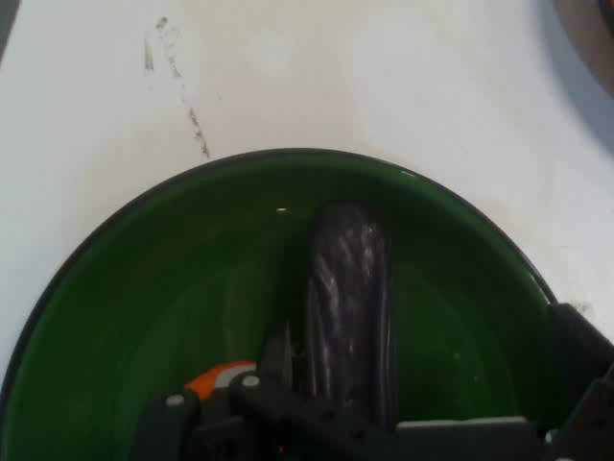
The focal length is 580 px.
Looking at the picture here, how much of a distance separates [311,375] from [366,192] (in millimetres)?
83

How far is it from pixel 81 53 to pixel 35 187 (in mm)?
75

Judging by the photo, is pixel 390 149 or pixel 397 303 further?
pixel 390 149

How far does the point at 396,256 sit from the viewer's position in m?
0.261

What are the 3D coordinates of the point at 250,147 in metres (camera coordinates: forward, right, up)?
(0.283, -0.028, 0.040)

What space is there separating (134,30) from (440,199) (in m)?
0.180

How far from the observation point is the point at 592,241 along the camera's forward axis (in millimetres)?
266

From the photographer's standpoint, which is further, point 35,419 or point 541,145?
point 541,145

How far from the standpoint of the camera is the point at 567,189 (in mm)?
274

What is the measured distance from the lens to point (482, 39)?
30.1 cm

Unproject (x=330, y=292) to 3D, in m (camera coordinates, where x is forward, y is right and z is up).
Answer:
(0.219, 0.009, -0.024)

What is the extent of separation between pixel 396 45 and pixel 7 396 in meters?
0.237

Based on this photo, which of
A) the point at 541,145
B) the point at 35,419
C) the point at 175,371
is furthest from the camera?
the point at 541,145

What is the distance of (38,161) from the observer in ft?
0.920

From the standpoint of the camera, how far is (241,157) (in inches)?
9.75

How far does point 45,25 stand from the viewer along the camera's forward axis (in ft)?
0.996

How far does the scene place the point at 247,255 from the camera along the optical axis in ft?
0.848

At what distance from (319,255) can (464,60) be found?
5.59 inches

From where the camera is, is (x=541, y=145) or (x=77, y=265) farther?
(x=541, y=145)

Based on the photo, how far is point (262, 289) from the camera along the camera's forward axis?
0.256 meters

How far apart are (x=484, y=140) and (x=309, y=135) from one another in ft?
0.279

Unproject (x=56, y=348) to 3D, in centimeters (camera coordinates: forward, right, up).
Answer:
(23.0, -9.9, -4.7)

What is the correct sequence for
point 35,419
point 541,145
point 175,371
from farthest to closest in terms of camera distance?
point 541,145 > point 175,371 > point 35,419
